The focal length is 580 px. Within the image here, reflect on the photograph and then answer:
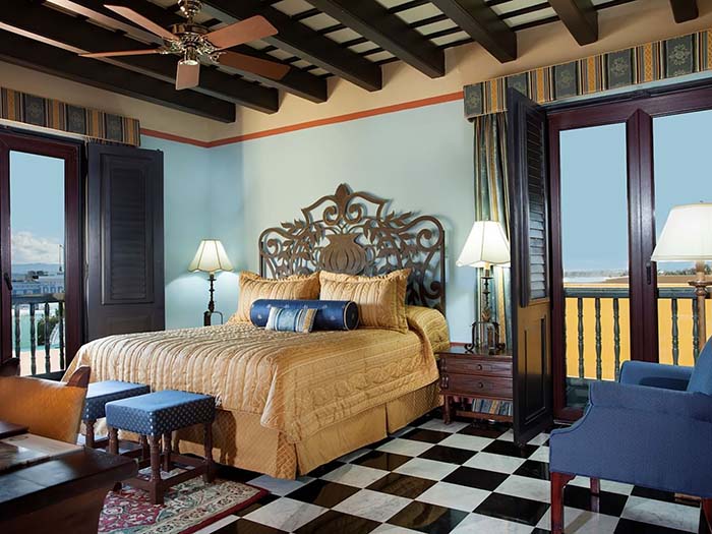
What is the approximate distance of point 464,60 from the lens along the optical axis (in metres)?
4.66

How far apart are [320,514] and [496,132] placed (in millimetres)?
3007

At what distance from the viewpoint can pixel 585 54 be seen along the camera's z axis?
4125mm

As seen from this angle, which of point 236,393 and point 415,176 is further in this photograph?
point 415,176

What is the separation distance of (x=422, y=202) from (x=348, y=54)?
1.35 m

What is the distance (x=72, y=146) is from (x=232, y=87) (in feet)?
4.85

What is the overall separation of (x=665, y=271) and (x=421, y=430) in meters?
2.03

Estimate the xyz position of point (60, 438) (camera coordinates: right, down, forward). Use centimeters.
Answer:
(-80, 47, 158)

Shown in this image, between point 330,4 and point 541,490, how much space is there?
9.68ft

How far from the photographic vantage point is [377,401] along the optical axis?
12.0 feet

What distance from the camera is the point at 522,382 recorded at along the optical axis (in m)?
3.69

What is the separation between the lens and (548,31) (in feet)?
14.0

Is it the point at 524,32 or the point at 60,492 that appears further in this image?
the point at 524,32

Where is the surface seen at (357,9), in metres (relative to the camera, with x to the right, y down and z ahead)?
(0.01, -1.62, 3.67)

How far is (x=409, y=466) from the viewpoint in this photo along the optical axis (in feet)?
11.1

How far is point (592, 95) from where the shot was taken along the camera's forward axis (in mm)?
4074

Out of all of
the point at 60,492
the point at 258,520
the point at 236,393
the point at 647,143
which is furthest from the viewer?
the point at 647,143

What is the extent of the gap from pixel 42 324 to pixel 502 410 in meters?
3.87

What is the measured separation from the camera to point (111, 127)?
527 cm

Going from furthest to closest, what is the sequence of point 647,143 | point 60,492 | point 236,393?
point 647,143 → point 236,393 → point 60,492

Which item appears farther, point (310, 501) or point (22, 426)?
point (310, 501)

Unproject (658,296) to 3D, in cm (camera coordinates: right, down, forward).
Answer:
(210, 21, 405)

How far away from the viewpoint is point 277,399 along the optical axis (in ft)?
9.71
